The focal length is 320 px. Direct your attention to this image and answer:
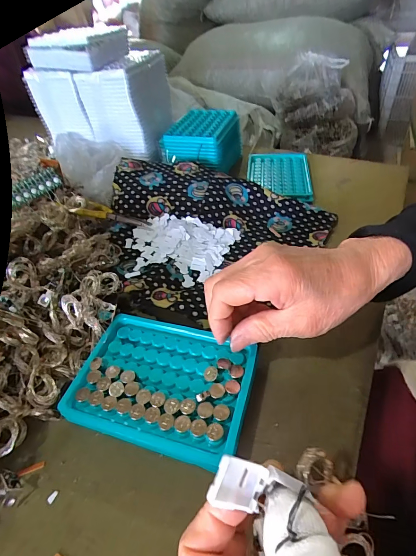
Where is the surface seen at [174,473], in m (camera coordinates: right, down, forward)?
(-0.023, 0.134, 0.223)

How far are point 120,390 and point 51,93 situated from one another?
0.461m

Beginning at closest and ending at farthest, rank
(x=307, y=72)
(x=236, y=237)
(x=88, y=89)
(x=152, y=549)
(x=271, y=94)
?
1. (x=152, y=549)
2. (x=236, y=237)
3. (x=88, y=89)
4. (x=307, y=72)
5. (x=271, y=94)

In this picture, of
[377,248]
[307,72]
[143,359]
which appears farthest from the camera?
[307,72]

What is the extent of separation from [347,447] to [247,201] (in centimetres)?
30.8

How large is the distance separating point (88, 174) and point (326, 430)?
438 mm

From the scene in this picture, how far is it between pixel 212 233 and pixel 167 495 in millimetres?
278

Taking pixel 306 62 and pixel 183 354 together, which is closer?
pixel 183 354

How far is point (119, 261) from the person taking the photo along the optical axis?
15.23 inches

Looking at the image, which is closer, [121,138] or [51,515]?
[51,515]

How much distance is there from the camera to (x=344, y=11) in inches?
85.71

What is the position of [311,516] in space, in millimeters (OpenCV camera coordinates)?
(41, 93, 127)

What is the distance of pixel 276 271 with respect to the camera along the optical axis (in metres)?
0.205

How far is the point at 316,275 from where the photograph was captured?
0.212m

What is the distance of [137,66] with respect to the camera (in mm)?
458

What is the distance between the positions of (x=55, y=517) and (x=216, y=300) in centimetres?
17.6

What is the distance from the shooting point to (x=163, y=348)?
0.278 m

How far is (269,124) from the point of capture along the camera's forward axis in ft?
5.838

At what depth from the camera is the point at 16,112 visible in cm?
85.7

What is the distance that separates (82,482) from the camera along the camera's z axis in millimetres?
225

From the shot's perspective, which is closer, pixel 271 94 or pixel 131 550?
pixel 131 550

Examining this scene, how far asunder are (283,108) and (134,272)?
1.522 metres

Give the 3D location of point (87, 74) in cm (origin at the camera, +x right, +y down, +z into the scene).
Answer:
(-16.7, -28.2, 45.0)
